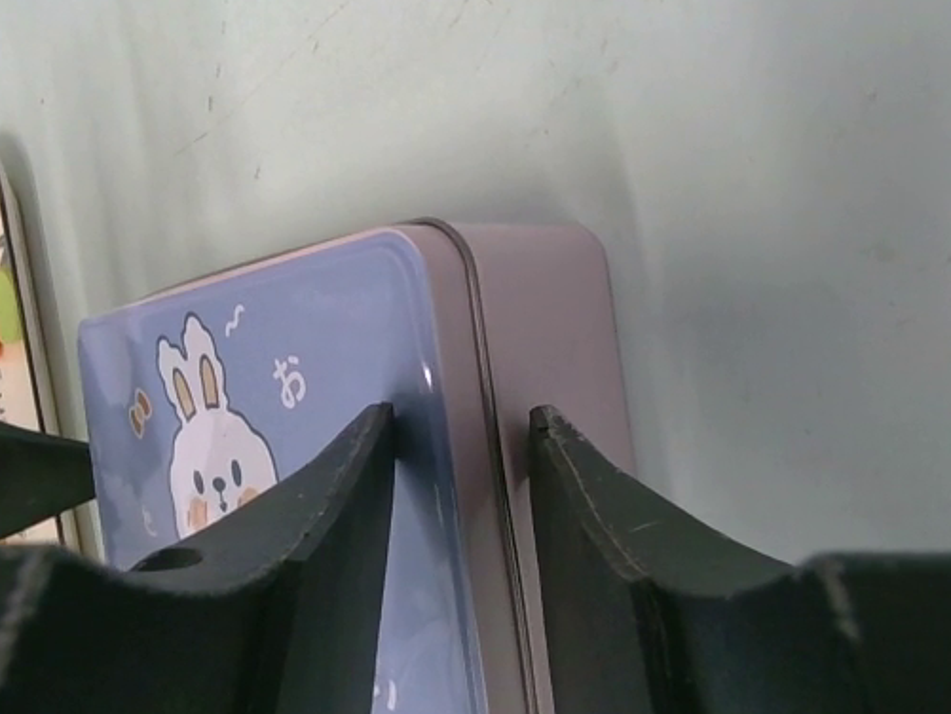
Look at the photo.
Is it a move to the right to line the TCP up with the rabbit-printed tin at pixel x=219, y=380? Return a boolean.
false
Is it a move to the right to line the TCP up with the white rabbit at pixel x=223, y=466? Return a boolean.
false
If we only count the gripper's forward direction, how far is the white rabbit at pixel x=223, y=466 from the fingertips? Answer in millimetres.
18 mm
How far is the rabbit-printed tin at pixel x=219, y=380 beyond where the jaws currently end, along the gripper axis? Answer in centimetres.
3.4 cm
